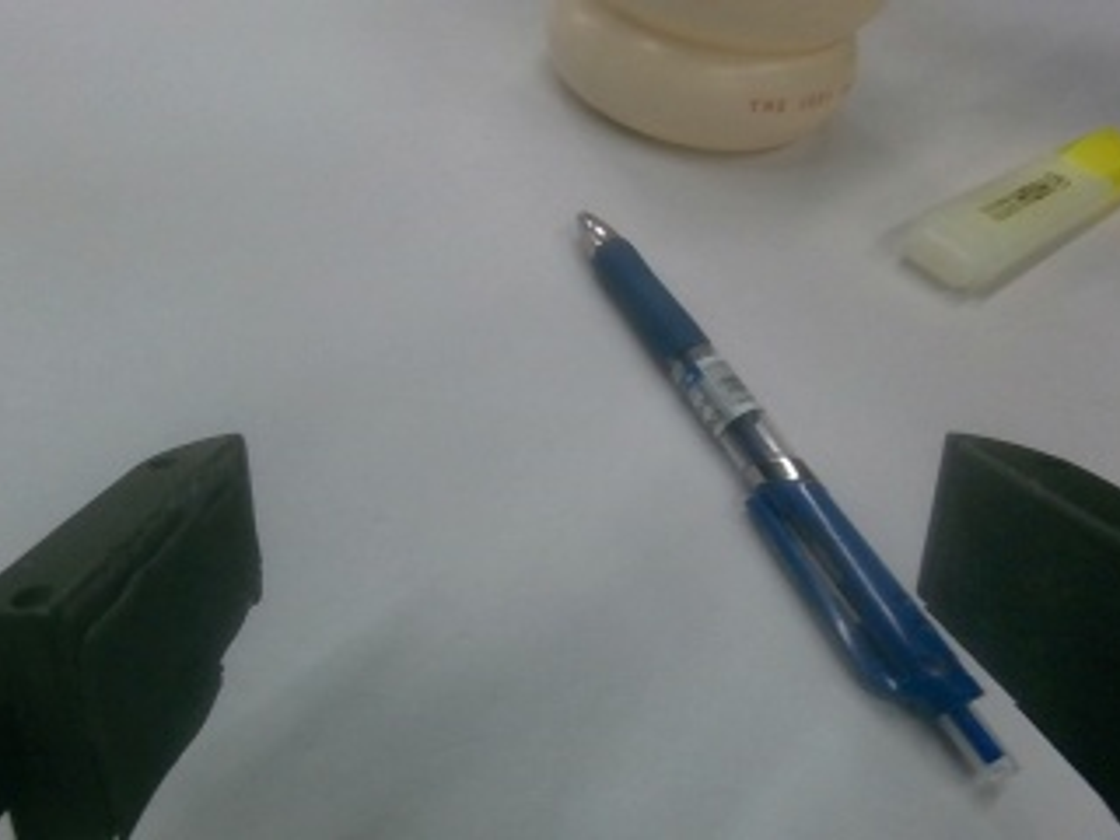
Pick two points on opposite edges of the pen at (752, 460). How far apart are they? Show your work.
Real span: about 14.7 cm
Endpoints: (578, 227), (991, 778)
Span in the image = sqrt((991 - 578)^2 + (778 - 227)^2) = 689 px
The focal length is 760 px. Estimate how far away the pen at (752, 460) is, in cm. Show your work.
Depth = focal length * real span / span in the image = 760 * 14.7 / 689 = 16.2 cm
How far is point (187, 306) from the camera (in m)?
0.175
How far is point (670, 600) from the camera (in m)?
0.141
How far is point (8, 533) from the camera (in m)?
0.135
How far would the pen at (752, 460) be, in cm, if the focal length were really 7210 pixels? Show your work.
Depth = focal length * real span / span in the image = 7210 * 14.7 / 689 = 153.8 cm
